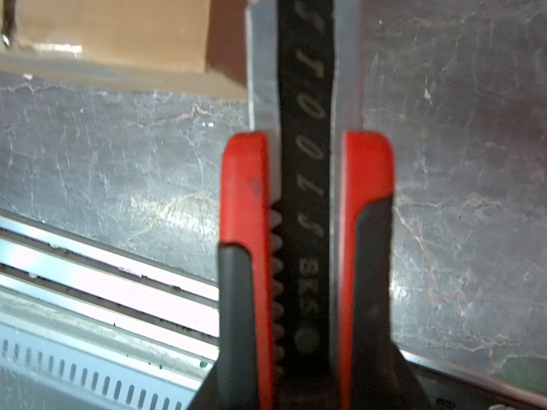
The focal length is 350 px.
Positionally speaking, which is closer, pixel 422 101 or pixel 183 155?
pixel 422 101

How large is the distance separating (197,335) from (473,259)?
236 mm

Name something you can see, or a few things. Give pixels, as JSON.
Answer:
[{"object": "red-and-black utility knife", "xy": [305, 77]}]

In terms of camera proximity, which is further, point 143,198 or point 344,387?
point 143,198

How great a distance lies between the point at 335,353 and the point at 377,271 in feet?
0.055

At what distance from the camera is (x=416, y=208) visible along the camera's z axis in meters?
0.270

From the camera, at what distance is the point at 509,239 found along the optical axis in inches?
10.33

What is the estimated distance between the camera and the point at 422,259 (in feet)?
0.908

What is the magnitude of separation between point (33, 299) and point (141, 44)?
305 mm

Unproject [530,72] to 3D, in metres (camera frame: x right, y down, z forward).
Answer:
(0.190, -0.092, 0.237)

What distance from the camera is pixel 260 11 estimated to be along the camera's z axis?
0.058 m

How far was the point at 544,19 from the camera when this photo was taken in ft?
0.749

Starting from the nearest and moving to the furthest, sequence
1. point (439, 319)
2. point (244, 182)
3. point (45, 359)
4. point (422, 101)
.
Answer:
point (244, 182) → point (422, 101) → point (439, 319) → point (45, 359)

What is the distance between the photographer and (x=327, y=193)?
0.064 meters

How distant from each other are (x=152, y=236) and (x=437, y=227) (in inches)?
9.15

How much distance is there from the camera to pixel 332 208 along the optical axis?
0.207ft

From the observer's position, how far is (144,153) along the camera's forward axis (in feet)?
0.982

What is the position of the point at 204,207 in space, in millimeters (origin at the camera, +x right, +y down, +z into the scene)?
(-56, 1, 299)
